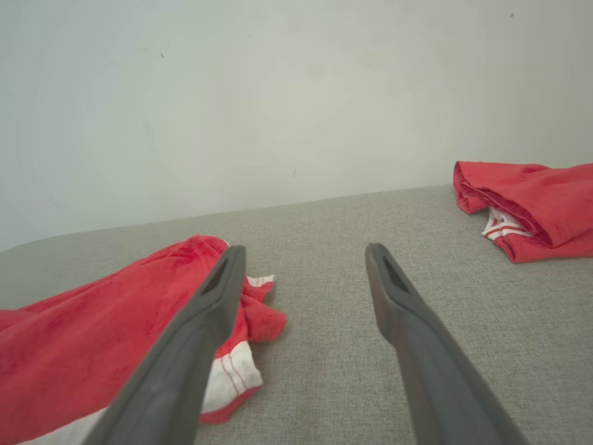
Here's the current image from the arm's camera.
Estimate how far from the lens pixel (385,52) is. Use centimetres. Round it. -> Close to 52 cm.
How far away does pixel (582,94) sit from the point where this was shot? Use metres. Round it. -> It's roughly 0.49 m from the lens.
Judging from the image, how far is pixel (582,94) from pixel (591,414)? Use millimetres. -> Best guess: 589 mm.
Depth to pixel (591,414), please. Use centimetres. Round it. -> The depth is 14 cm.
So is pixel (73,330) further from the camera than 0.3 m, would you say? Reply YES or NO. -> NO
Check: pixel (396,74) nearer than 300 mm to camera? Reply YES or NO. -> NO
